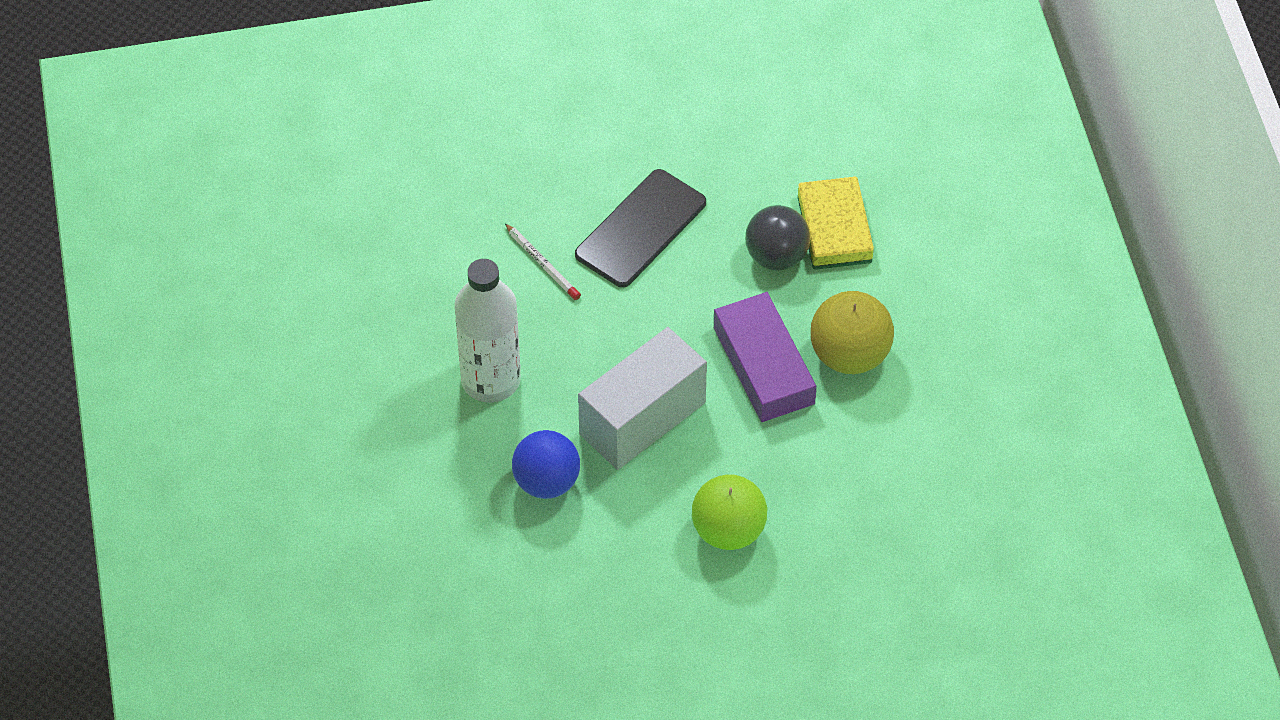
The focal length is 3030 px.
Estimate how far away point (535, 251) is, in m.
3.123
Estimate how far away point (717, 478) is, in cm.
291.2
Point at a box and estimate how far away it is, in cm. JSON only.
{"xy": [642, 398], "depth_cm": 294.3}
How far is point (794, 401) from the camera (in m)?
3.008
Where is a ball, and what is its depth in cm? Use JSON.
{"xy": [545, 464], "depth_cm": 291.7}
